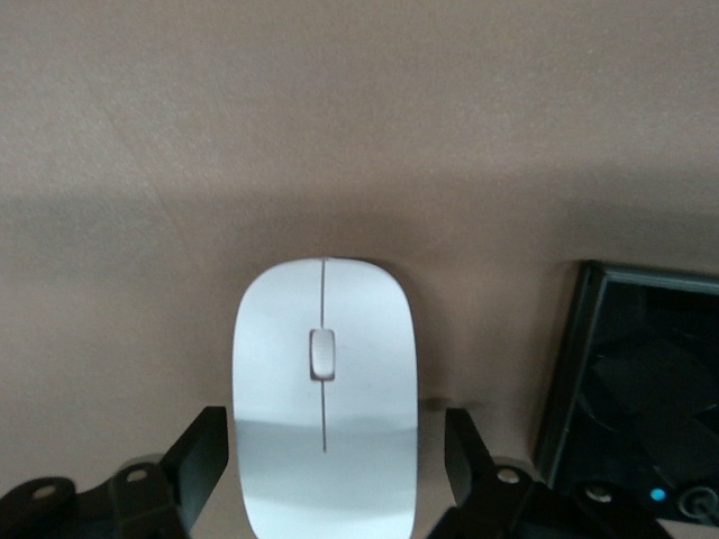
Sweeping your gaze from the left side of the picture, which of the black phone @ (640,393) or the white mouse @ (324,383) would you notice earlier? Format: JSON
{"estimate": "the white mouse"}
Is the gripper's left side, from the camera's view, the side facing the black phone @ (640,393)? Format: JSON
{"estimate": "no"}
